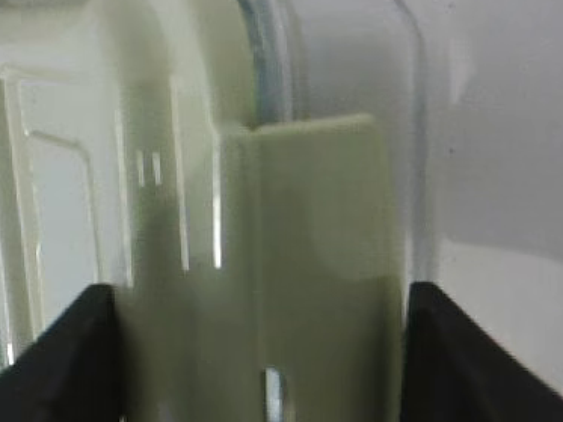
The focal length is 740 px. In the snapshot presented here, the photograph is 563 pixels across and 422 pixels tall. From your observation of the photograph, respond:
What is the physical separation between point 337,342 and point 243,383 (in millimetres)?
14

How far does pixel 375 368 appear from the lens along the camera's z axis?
0.103 meters

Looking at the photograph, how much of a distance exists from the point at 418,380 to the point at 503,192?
0.048m

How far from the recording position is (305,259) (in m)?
0.094

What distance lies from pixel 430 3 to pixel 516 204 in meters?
0.042

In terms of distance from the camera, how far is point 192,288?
102 millimetres

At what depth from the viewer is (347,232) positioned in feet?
0.310

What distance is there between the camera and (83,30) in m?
0.108

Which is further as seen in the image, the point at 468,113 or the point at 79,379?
the point at 468,113

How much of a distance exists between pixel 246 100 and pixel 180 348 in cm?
3.8

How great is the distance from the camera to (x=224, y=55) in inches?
3.60

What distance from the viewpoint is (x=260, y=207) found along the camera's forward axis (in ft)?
0.299

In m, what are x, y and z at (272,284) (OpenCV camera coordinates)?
(-0.001, 0.009, 0.094)

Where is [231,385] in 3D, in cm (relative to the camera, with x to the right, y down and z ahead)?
(-0.7, 2.4, 10.2)

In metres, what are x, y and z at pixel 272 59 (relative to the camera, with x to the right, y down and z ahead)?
(-0.001, -0.019, 0.093)

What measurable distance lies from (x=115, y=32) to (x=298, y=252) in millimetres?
39

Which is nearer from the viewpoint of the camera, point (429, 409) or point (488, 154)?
point (429, 409)

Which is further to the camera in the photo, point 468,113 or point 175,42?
point 468,113

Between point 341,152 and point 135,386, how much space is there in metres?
0.052

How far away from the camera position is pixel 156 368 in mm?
110

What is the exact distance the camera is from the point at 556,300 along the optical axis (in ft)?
0.440
